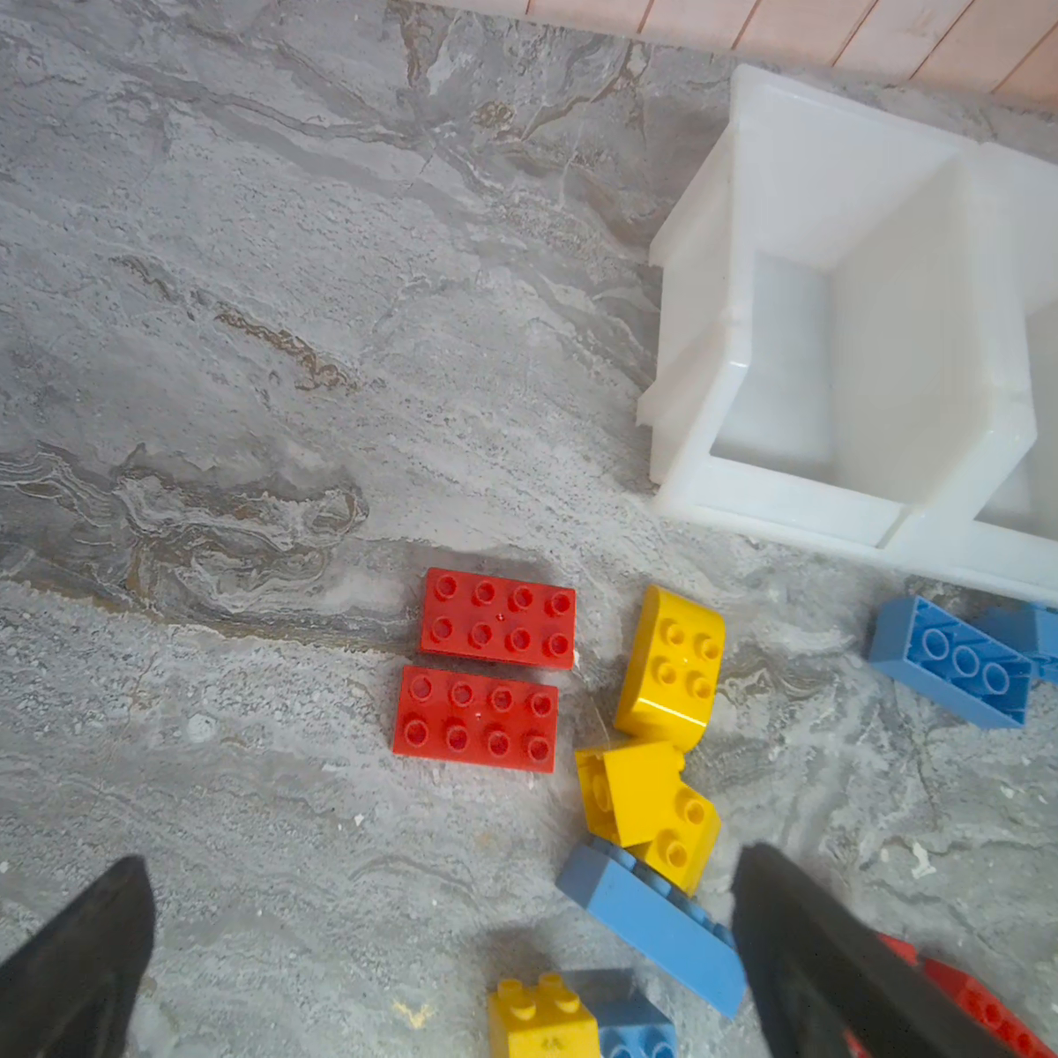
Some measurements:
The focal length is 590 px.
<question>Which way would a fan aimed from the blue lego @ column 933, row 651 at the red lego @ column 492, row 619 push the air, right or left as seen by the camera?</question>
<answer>left</answer>
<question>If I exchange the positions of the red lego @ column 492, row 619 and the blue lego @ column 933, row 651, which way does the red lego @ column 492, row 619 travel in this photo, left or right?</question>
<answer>right</answer>
